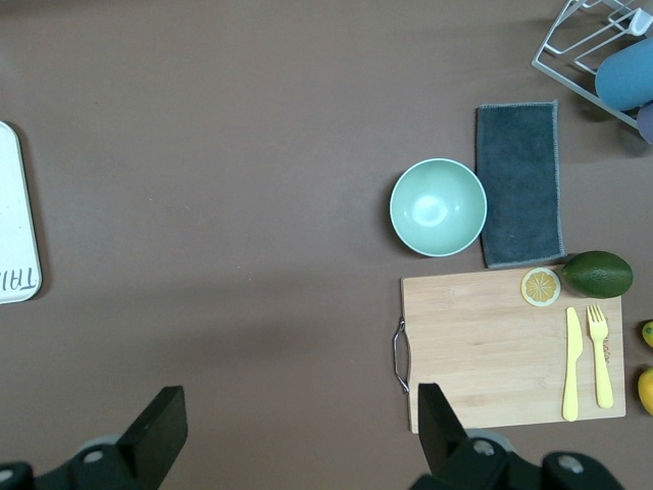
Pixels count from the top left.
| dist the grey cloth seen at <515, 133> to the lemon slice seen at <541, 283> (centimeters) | 22.5 |
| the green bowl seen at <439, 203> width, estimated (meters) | 0.131 |
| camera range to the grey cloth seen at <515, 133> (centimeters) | 58.2 |
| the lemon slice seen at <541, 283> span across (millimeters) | 58 |
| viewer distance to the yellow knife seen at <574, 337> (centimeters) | 58.6 |
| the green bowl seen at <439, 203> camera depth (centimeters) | 57.7 |
